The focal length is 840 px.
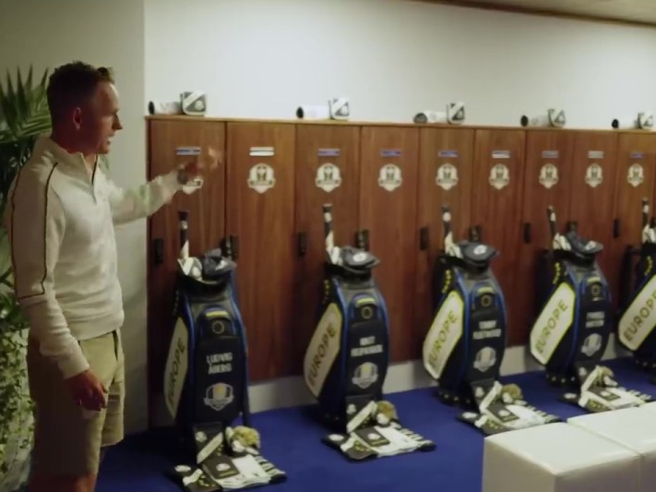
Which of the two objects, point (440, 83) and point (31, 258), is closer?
point (31, 258)

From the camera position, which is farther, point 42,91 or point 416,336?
point 416,336

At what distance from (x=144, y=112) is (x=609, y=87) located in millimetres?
3522

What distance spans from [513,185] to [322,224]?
140 cm

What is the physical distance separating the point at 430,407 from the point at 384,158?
1449mm

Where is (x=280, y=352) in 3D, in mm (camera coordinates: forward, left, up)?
(4641, 259, -586)

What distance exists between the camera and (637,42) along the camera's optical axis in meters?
6.05

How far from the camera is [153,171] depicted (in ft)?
13.4

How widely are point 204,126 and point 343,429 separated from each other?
1699mm

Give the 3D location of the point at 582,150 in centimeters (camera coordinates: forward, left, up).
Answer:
(553, -169, 64)

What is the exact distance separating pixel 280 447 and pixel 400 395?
1.10 meters

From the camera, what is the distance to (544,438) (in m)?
2.69

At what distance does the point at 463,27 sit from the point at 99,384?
12.2 feet

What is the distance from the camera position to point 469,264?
15.7ft

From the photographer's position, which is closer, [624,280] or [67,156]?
[67,156]

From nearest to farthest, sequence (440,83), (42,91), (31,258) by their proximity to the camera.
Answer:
(31,258) → (42,91) → (440,83)

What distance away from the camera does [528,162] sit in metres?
5.32

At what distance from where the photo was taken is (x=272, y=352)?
4.62m

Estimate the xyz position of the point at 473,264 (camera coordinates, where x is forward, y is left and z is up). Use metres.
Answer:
(4.77, -0.83, -0.11)

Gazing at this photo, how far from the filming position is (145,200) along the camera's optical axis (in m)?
2.82

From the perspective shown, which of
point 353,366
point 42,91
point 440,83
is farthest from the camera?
point 440,83

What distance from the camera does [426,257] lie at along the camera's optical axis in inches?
197

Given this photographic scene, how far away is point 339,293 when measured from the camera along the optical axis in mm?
4348
